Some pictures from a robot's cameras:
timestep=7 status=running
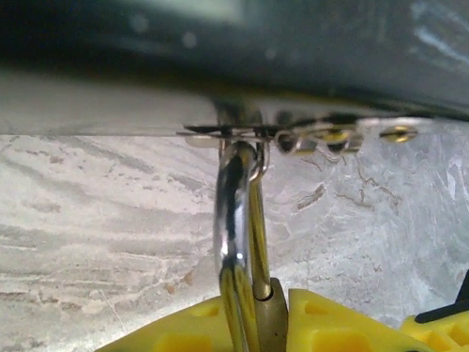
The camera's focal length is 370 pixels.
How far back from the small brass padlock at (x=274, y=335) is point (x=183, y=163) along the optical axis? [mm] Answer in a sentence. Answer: Subtracting the depth of the small brass padlock at (x=274, y=335) from that of point (x=183, y=163) gives 47 millimetres.
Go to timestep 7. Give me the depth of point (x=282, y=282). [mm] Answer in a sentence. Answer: The depth of point (x=282, y=282) is 164 millimetres.
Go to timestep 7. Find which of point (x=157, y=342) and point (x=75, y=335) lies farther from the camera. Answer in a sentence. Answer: Seen from the camera, of point (x=157, y=342) and point (x=75, y=335) the further one is point (x=75, y=335).
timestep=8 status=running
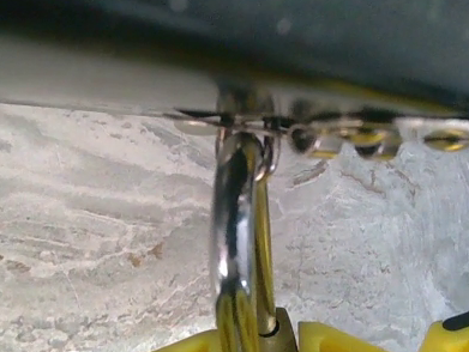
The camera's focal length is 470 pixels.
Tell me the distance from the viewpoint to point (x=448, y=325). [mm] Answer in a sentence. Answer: The camera is separated from point (x=448, y=325) by 134 millimetres.
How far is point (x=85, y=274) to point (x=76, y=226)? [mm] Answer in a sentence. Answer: The direct distance between point (x=85, y=274) and point (x=76, y=226) works out to 13 millimetres.
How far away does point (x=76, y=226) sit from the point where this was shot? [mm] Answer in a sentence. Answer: The distance between the lens and point (x=76, y=226) is 116 millimetres.
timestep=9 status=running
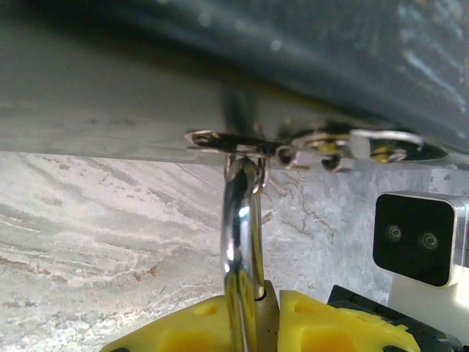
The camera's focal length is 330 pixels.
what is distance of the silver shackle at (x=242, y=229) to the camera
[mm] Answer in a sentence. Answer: From the look of it, the silver shackle at (x=242, y=229) is 64 millimetres from the camera.
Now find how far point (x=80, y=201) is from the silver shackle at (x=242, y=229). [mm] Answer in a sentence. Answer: A string stretched from the silver shackle at (x=242, y=229) to point (x=80, y=201) would measure 79 millimetres.
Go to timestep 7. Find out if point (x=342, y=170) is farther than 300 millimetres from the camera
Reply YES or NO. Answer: NO
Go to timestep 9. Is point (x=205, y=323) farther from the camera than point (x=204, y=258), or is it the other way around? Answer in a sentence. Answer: Measured from the camera, the farther of point (x=205, y=323) and point (x=204, y=258) is point (x=204, y=258).
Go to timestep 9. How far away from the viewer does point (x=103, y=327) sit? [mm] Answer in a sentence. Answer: The z-distance from the camera to point (x=103, y=327) is 129 millimetres.
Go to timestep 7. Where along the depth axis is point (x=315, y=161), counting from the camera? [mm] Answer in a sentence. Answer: Point (x=315, y=161) has a depth from the camera of 179 millimetres.
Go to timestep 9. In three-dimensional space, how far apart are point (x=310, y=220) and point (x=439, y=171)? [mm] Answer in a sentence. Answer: Going straight from point (x=310, y=220) to point (x=439, y=171) covers 512 millimetres.
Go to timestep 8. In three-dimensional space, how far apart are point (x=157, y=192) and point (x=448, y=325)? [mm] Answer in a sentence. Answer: The actual distance between point (x=157, y=192) and point (x=448, y=325) is close to 93 millimetres.
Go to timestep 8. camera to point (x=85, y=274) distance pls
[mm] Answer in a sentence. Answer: Seen from the camera, point (x=85, y=274) lies at a depth of 119 millimetres.
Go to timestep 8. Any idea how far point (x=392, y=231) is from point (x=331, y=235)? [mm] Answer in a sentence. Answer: A string stretched from point (x=392, y=231) to point (x=331, y=235) would measure 62 millimetres.
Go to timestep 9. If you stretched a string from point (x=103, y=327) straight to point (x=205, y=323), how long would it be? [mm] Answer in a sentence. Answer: Point (x=205, y=323) lies at a distance from point (x=103, y=327) of about 78 millimetres.
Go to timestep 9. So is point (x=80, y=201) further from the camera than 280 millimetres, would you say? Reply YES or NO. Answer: NO
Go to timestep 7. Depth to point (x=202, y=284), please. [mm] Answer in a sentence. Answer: The estimated depth of point (x=202, y=284) from the camera is 132 millimetres.
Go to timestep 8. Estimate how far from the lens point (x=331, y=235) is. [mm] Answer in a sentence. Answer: Relative to the camera, point (x=331, y=235) sits at a depth of 203 millimetres.
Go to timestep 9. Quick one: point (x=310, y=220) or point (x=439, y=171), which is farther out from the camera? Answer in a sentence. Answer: Between point (x=310, y=220) and point (x=439, y=171), the one that lies farther from the camera is point (x=439, y=171).
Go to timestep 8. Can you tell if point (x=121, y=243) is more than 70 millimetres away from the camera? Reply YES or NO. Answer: YES
